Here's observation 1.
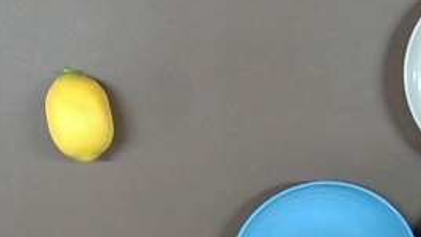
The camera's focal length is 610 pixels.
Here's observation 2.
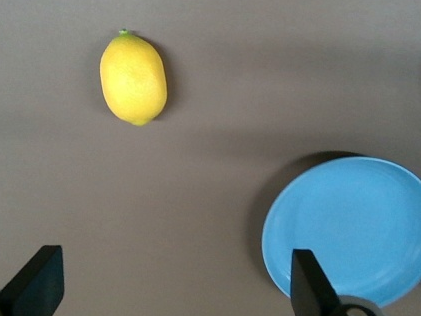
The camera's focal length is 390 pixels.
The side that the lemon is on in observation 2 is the left.
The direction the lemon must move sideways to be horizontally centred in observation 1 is right.
